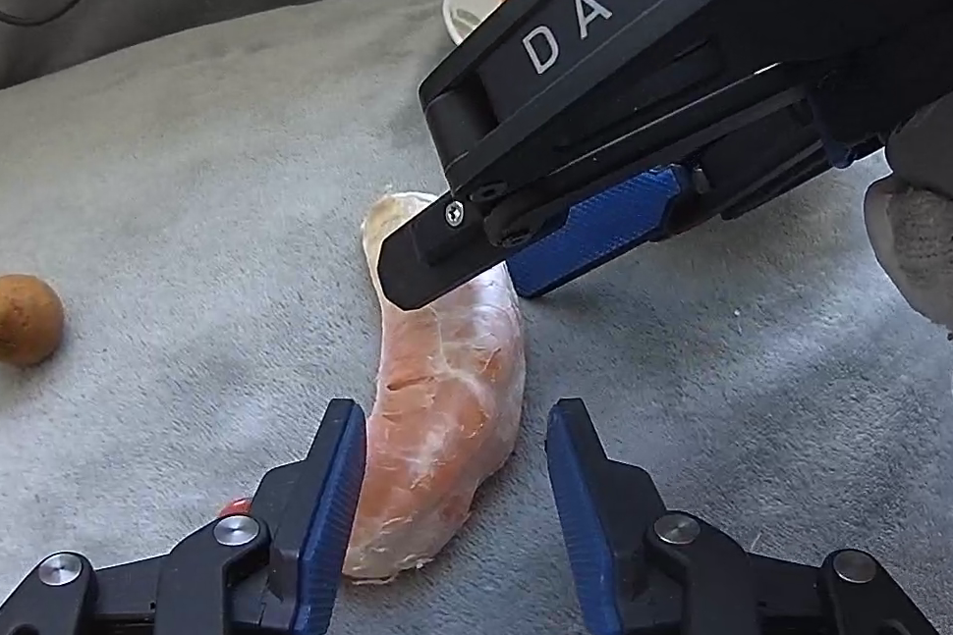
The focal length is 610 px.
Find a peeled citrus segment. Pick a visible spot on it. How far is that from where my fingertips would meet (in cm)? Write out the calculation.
Where the fingertips would meet: at (456, 417), depth ≈ 13.1 cm
Peeled citrus segment: at (444, 422), depth ≈ 12.5 cm
Forward = object depth - fingertip depth = 12.5 - 13.1 = -0.6 cm
Right of the fingertips ≈ -0.3 cm
Down from the fingertips ≈ 0.0 cm
Total distance = sqrt(forward^2 + right^2 + down^2) = sqrt((-0.6)^2 + (-0.3)^2 + 0.0^2) = 0.7 cm
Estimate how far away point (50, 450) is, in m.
0.130
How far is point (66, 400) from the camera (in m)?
0.141
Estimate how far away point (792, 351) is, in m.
0.163
